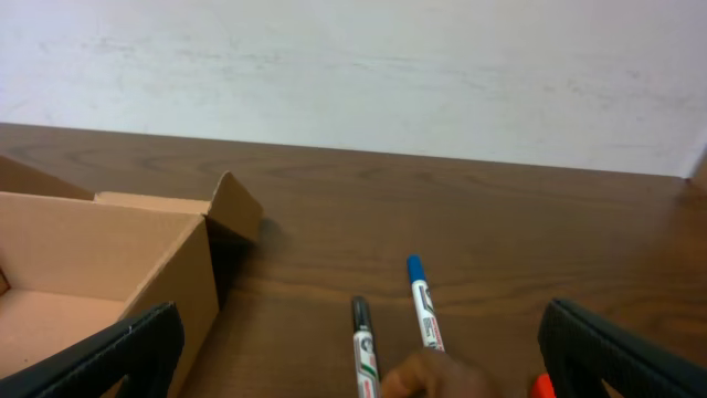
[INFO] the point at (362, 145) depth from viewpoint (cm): 58.9
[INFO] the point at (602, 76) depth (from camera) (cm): 52.7
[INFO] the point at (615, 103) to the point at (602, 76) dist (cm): 5.2
